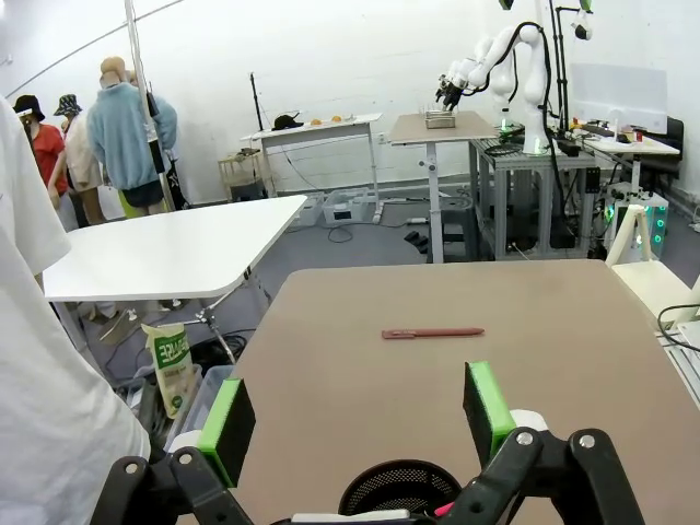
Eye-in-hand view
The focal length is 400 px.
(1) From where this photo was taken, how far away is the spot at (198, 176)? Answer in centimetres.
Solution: about 429.6 centimetres
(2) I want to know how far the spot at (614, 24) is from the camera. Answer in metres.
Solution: about 2.882 metres
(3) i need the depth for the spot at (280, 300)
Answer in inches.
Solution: about 26.6 inches
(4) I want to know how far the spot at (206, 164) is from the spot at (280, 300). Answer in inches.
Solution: about 159.9 inches
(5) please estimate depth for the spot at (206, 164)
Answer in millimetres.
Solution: about 4213 millimetres
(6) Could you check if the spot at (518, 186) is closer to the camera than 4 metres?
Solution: yes
